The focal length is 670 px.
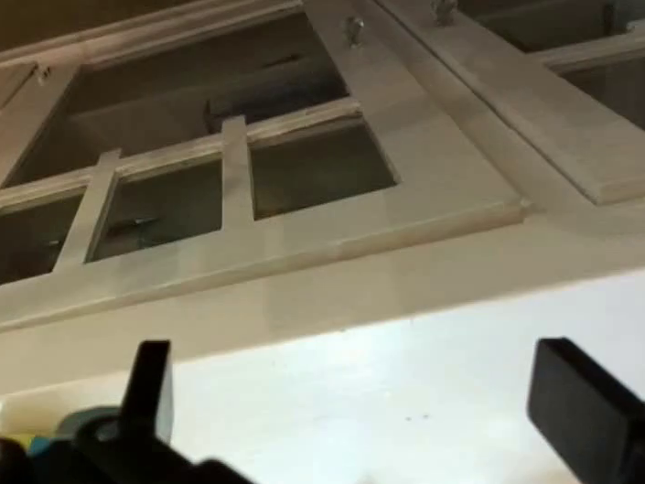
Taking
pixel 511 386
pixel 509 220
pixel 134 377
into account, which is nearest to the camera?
pixel 134 377

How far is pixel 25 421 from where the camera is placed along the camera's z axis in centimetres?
33.6

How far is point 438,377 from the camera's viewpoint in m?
0.361

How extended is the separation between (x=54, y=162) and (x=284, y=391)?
574 millimetres

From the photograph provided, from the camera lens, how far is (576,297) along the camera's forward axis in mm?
346

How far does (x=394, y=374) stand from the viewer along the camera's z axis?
1.169 feet

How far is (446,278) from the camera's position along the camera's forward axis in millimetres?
359

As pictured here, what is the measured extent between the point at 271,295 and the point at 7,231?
0.382 meters

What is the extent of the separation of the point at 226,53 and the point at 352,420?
2.774ft

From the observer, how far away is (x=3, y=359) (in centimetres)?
35.7

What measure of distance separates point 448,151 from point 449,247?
0.155 m

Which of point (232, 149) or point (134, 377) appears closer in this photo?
point (134, 377)

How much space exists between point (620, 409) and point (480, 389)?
0.797 ft

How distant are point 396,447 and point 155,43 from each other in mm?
914

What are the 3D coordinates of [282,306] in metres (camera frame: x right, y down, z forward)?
(-0.022, 0.035, 0.360)

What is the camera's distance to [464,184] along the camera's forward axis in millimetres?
469

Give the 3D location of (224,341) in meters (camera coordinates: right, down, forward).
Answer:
(-0.051, 0.052, 0.341)

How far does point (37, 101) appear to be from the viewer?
96.3 cm

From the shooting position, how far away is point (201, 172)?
2.107 ft

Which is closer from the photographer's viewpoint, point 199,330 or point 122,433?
point 122,433

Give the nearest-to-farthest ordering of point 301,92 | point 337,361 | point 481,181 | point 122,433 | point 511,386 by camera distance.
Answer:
point 122,433
point 337,361
point 511,386
point 481,181
point 301,92

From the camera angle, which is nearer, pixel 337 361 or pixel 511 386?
pixel 337 361

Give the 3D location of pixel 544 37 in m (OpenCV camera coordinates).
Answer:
(0.268, -0.249, 0.883)
